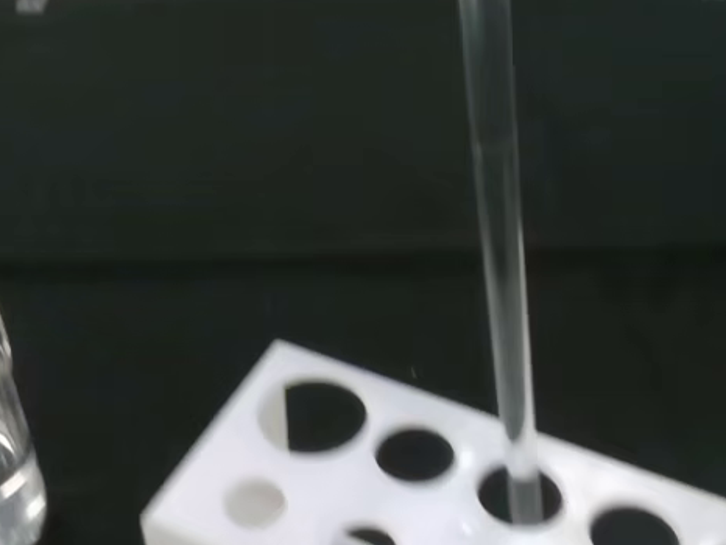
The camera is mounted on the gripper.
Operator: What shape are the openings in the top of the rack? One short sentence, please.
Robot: The openings in the rack are round.
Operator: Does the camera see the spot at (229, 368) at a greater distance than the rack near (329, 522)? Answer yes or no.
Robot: yes
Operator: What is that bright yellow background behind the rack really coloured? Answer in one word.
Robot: Black
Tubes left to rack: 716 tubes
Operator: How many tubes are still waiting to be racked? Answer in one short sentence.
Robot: There are 716 tubes left to rack.
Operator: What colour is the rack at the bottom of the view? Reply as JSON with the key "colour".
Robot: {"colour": "white"}
